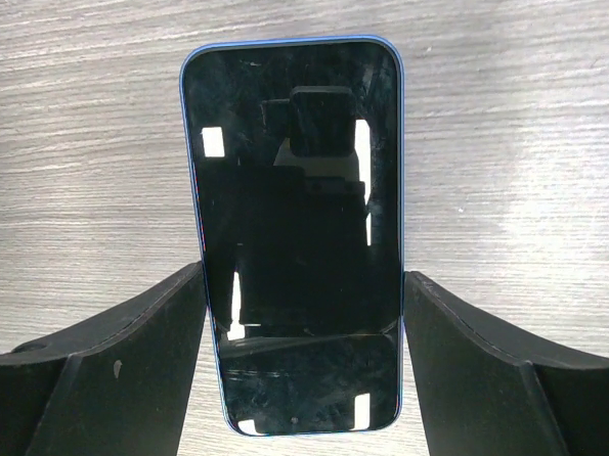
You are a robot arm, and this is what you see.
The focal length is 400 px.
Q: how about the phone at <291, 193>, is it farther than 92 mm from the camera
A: yes
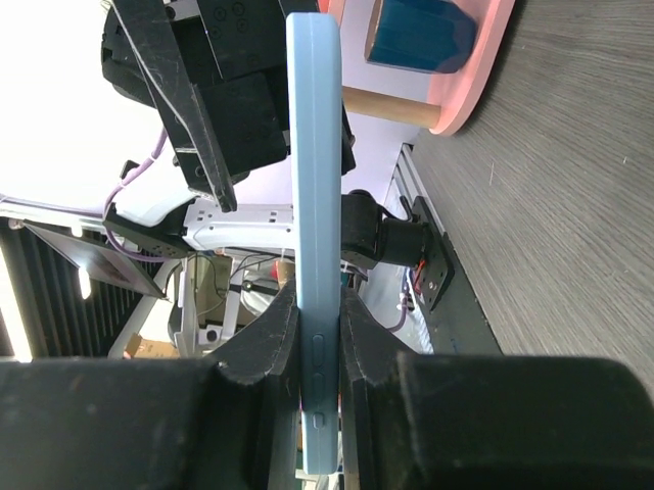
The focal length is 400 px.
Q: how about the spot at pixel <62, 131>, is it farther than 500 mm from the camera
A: yes
